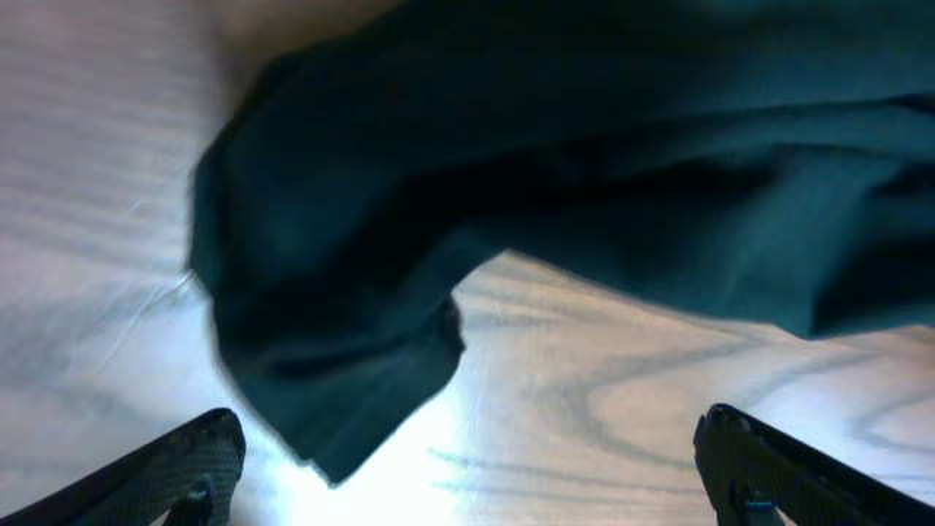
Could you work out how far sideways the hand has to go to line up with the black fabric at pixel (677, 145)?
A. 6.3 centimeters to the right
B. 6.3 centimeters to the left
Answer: A
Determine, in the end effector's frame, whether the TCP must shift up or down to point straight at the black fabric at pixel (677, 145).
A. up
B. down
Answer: A
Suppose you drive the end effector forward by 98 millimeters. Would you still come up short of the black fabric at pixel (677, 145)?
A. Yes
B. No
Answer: B
